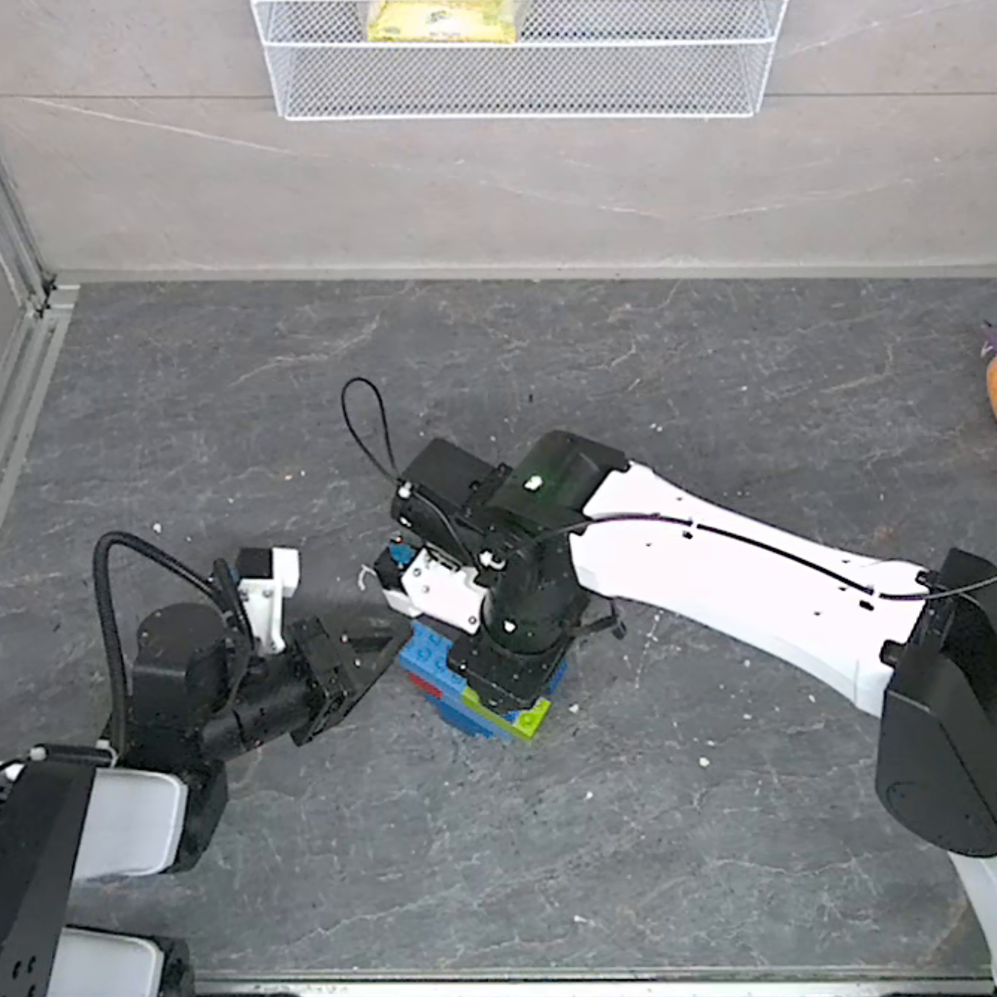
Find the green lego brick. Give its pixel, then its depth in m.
(526, 723), 0.833 m
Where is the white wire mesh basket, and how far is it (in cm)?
(352, 20), 90.7 cm
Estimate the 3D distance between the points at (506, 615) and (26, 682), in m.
0.483
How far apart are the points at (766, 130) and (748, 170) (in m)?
0.053
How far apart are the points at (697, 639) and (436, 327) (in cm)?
44.2
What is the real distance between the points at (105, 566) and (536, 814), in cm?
38.4
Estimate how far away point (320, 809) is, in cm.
86.4
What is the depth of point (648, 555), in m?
0.574
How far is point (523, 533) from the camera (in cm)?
61.0
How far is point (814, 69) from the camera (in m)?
1.056
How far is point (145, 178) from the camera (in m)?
1.169
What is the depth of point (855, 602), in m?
0.526
